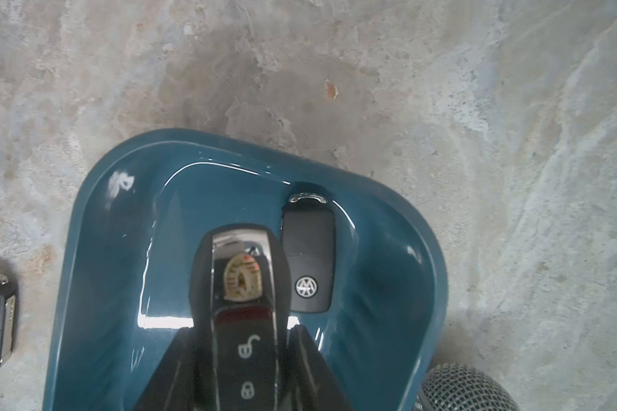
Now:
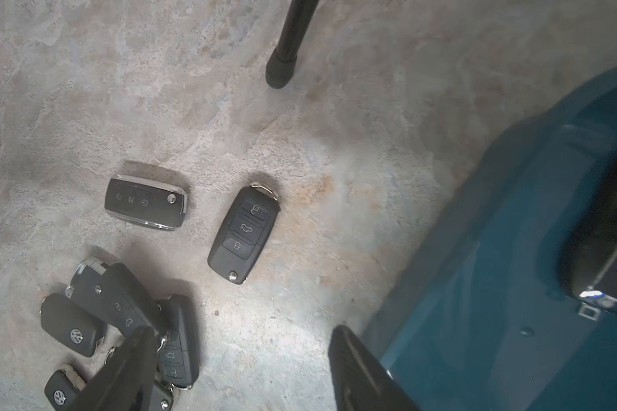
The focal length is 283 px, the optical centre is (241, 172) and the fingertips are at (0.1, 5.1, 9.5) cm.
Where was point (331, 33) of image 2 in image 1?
[4, 112]
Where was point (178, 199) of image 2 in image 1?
out of view
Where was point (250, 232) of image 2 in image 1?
out of view
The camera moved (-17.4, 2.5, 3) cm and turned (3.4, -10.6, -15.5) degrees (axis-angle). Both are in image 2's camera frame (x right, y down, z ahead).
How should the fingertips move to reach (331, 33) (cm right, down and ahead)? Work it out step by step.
In image 1: (4, 112)
Lens distortion: small
With the camera's turn undone = (4, 112) rotated by (-3.4, 10.6, 15.5) degrees = (102, 88)
Disparity in x = 102 - 331 = -229 px
Pixels from centre = 102 - 241 = -139 px
Depth = (focal length × move right - pixels from centre × move ahead) / disparity = (283 × (-17.4) - (-139) × 3) / (-229) = (-4924.2 - (-417)) / (-229) = -4507.2 / (-229) = 19.7 cm
Right of the camera ≈ 6.3 cm
Down from the camera ≈ -9.1 cm
Offset = (right, down, depth) - fingertips = (6.3, -9.1, 19.7) - (0.1, 5.1, 9.5) = (6.2, -14.2, 10.2) cm
Would the fingertips close on that exact spot? no
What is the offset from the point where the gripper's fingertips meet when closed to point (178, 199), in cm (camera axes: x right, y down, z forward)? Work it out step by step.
In image 1: out of view, so can't triangulate
Depth by eye ≈ 22.1 cm
Right of the camera ≈ -4.9 cm
Down from the camera ≈ 1.9 cm
Offset = (right, down, depth) - fingertips = (-4.9, 1.9, 22.1) - (0.1, 5.1, 9.5) = (-5.0, -3.2, 12.6) cm
Would the fingertips close on that exact spot? no
